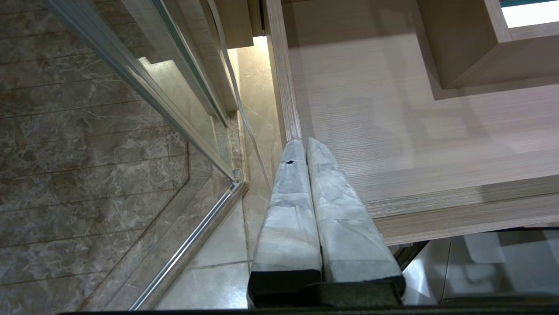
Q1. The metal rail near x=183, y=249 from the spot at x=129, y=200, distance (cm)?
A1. 17.6

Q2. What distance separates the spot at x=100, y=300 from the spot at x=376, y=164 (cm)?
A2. 62.8

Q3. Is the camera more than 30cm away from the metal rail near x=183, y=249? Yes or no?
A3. Yes.

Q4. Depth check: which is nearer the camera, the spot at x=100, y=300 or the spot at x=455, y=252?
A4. spot at x=455, y=252

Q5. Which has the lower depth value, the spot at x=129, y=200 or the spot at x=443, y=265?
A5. spot at x=443, y=265

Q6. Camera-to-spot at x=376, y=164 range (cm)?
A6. 42.5

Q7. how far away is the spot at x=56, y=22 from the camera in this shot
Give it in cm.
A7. 69.2

